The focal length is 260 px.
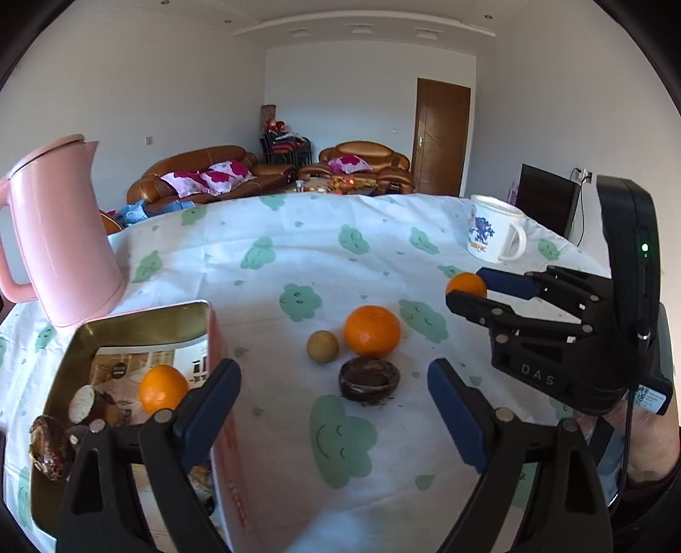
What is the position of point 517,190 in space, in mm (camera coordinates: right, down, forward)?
(1516, -831, 1632)

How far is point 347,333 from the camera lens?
205 mm

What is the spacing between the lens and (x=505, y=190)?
7.716ft

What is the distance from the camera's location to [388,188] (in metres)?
2.990

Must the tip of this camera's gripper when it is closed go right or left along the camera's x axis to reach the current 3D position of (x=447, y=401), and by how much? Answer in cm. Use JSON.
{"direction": "right", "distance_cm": 4.4}

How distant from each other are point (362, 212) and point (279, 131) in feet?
13.163

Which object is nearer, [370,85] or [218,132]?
[218,132]

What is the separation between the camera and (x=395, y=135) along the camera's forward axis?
3.512m

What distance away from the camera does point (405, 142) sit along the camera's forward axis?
3.530 m

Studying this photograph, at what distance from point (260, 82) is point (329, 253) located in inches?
186.06

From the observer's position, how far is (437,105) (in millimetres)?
3073

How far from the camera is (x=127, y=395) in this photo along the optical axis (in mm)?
153

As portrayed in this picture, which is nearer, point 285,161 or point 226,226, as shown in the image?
point 226,226

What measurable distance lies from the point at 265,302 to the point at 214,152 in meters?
3.218

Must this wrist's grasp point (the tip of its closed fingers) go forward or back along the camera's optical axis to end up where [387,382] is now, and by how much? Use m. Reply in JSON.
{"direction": "forward", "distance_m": 0.031}

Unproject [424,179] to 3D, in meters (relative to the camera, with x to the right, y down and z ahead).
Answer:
(1.484, -1.814, 3.782)

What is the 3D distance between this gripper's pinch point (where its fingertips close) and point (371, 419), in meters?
0.069

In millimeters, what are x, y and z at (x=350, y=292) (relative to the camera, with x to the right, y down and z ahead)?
(20, 1, 291)

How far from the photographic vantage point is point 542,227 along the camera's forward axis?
0.412 meters

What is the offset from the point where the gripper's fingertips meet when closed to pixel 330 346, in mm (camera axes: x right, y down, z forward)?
(-2, 8, 69)

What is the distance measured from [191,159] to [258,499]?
3.101m

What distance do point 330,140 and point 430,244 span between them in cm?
411.1

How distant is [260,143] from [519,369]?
4.684m

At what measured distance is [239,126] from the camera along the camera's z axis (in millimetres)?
3206

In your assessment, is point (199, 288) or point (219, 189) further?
point (219, 189)

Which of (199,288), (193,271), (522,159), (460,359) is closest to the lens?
(460,359)

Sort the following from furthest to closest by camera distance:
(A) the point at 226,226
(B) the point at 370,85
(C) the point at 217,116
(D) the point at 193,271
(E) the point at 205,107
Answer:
(B) the point at 370,85 → (C) the point at 217,116 → (E) the point at 205,107 → (A) the point at 226,226 → (D) the point at 193,271
